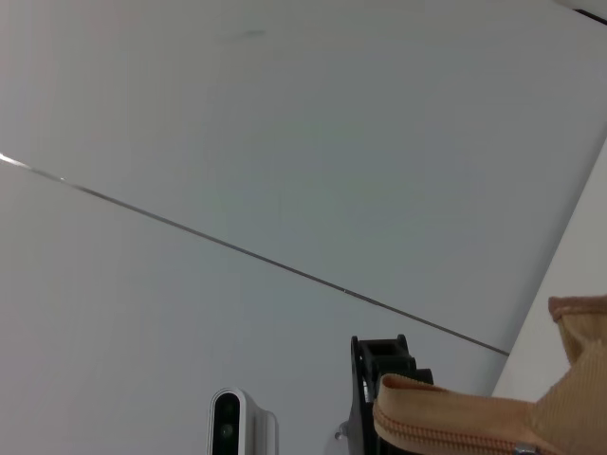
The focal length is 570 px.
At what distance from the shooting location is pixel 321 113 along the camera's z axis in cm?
64.6

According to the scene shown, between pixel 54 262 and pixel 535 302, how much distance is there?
0.55 m

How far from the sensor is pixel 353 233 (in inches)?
26.25

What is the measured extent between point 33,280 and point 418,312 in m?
0.44

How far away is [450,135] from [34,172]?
464 mm

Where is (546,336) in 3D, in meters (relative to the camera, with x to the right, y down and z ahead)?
(0.255, 0.116, 0.624)

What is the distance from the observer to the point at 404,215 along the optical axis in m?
0.67

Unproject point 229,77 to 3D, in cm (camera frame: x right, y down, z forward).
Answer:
(-8.9, -16.7, 63.4)

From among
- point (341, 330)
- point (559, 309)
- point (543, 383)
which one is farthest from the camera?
point (341, 330)

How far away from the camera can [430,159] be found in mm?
660

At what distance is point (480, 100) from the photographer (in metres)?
0.65

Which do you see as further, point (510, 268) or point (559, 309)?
point (510, 268)

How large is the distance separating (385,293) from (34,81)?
45.4cm

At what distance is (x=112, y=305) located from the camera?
2.165ft

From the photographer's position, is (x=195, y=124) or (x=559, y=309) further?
(x=195, y=124)

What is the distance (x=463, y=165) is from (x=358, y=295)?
7.61 inches

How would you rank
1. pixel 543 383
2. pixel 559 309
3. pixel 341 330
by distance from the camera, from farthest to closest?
pixel 341 330 > pixel 543 383 > pixel 559 309

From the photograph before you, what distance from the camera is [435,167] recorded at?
2.170 feet

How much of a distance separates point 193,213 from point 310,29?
242 millimetres

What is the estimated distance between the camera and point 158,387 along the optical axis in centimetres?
67.5

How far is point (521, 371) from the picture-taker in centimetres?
64.7

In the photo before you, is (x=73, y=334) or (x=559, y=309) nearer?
(x=559, y=309)

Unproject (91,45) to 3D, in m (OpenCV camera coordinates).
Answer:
(-0.234, -0.196, 0.620)
